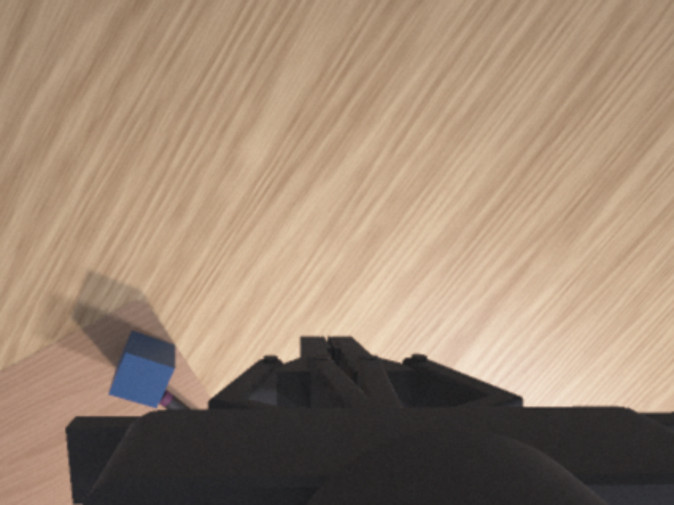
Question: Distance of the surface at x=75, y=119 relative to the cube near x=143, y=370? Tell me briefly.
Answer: 19.2cm

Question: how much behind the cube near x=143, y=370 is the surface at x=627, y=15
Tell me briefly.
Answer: The surface at x=627, y=15 is farther by 10.6cm.

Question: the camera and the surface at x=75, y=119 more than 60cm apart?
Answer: No.

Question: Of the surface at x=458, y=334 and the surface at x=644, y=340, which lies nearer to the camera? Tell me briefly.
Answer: Should be the surface at x=458, y=334.

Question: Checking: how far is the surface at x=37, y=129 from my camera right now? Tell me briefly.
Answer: 27.4cm, roughly.

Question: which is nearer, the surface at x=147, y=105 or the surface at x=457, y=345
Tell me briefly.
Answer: Pretty sure it's the surface at x=147, y=105.

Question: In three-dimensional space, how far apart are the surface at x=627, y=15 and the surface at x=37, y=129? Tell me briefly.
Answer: ~46.5cm

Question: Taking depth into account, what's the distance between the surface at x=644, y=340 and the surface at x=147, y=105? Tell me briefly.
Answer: Approximately 56.5cm.

